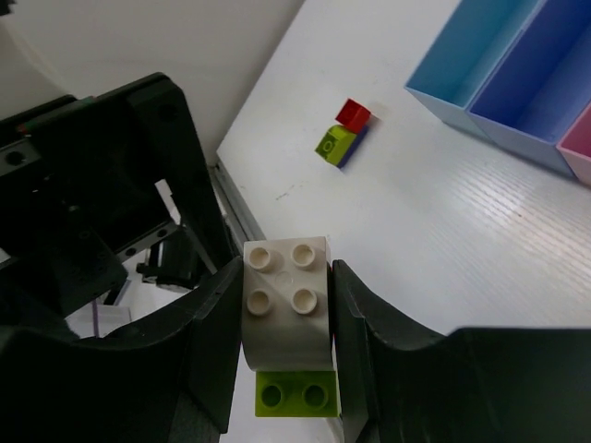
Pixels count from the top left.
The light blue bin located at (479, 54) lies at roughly 0.365 metres from the camera.
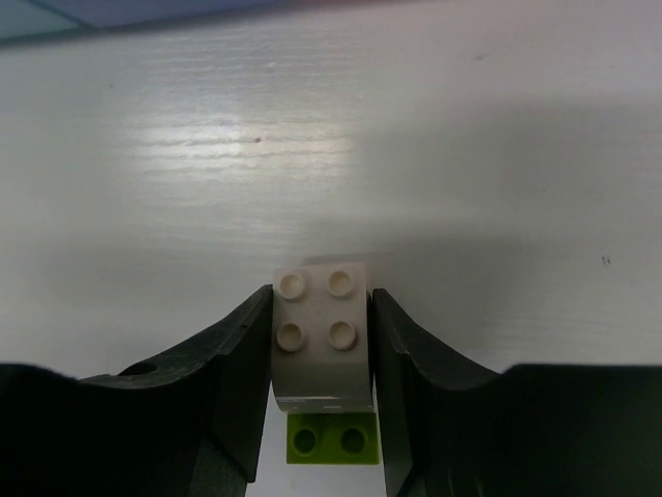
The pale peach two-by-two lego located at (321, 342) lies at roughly 0.127 metres from the camera.
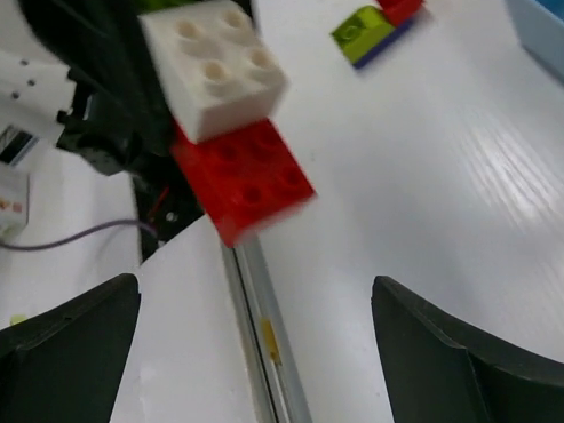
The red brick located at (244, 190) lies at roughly 0.141 metres from the camera.
